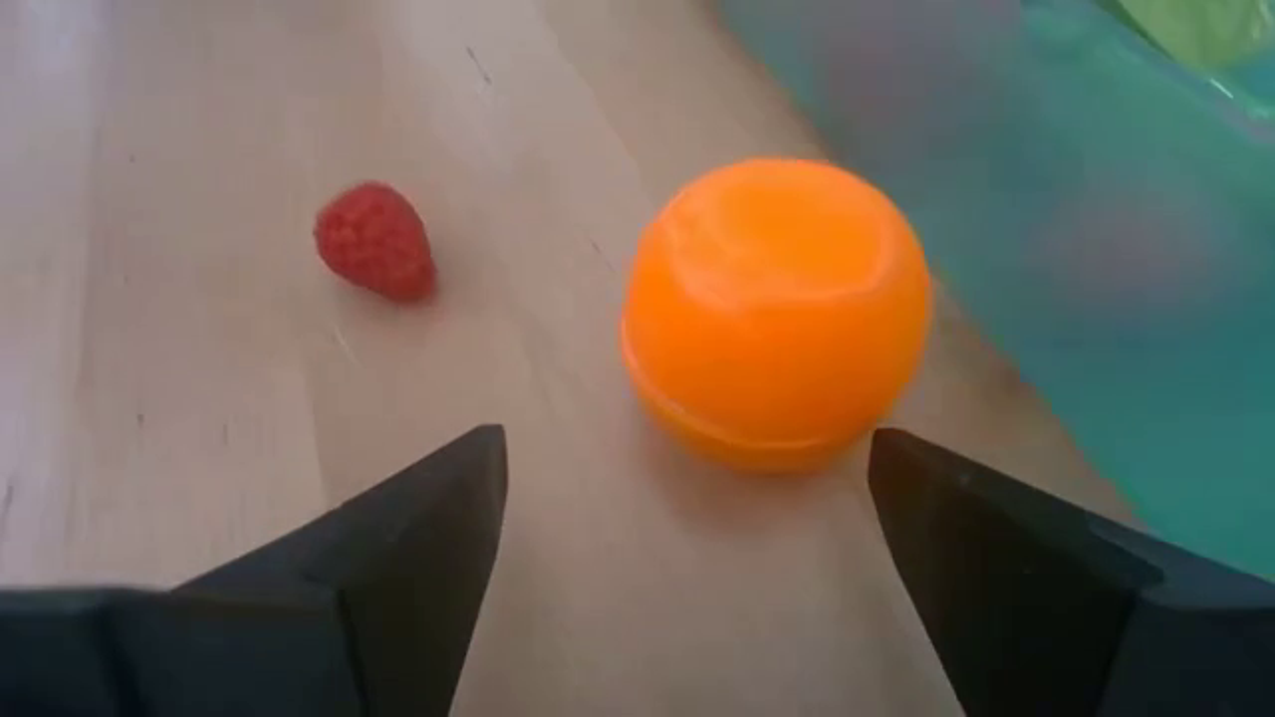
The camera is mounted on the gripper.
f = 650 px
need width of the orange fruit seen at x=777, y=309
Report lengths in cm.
5.2 centimetres
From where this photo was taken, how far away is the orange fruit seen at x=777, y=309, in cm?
9.7 centimetres
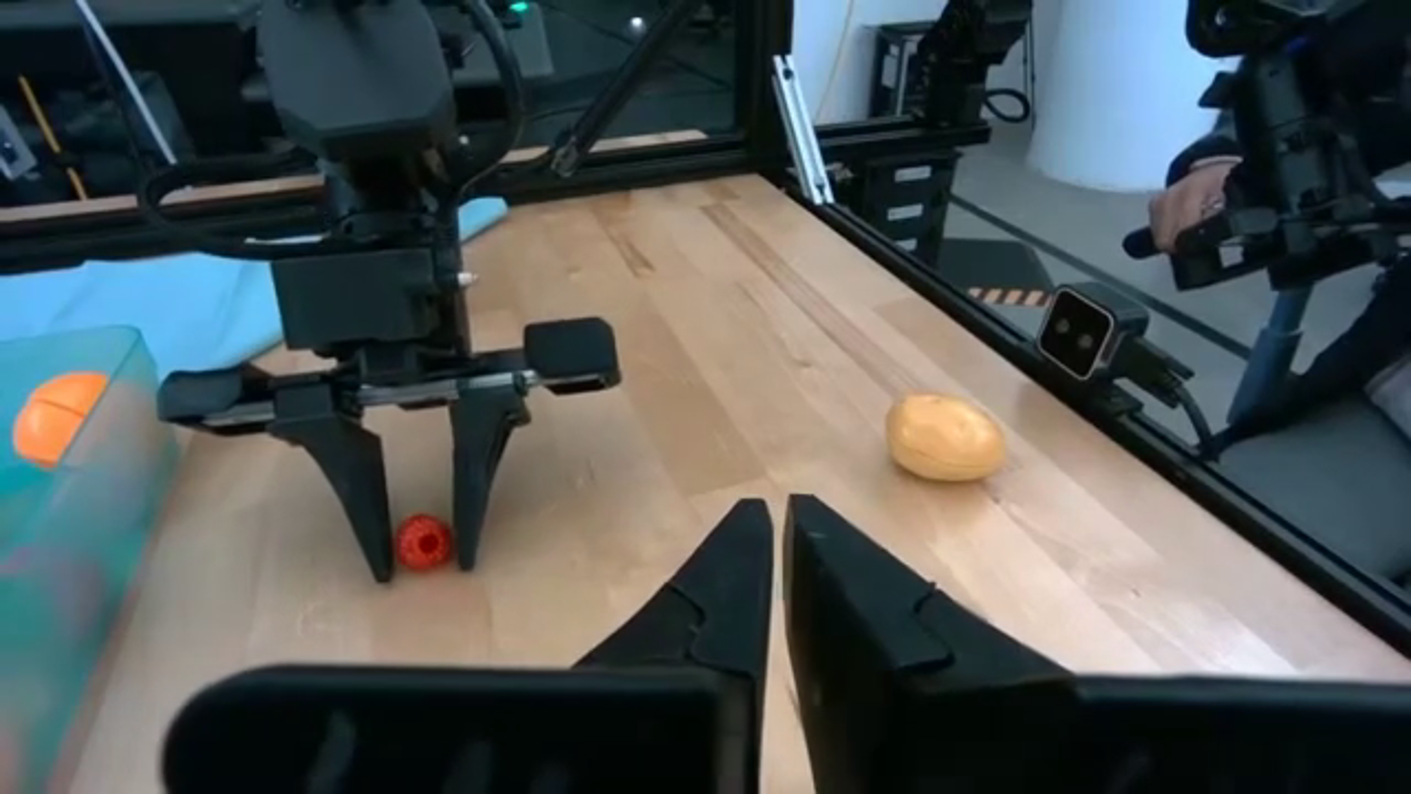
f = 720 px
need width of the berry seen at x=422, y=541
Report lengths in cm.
2.3 centimetres
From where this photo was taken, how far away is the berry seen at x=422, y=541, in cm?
31.0 centimetres
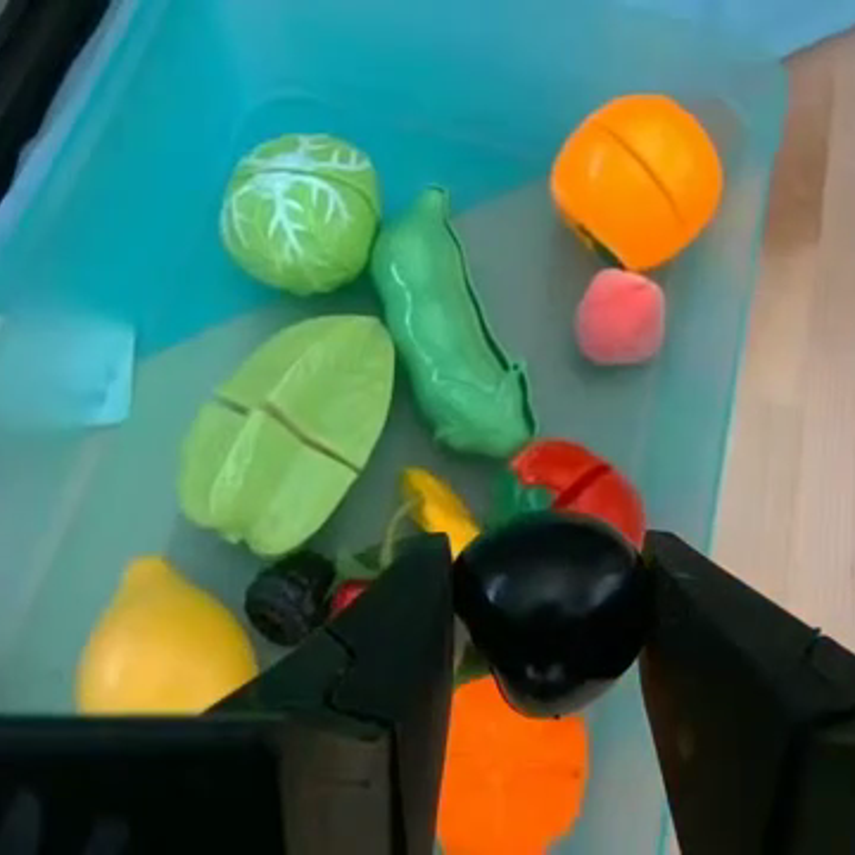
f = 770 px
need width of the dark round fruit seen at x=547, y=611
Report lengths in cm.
2.3 centimetres
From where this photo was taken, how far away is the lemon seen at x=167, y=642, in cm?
18.2 centimetres
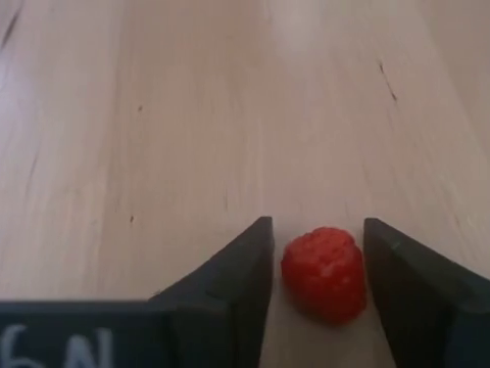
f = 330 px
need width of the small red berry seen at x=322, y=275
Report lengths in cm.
2.4 centimetres
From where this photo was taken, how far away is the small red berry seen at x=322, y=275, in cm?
9.0 centimetres
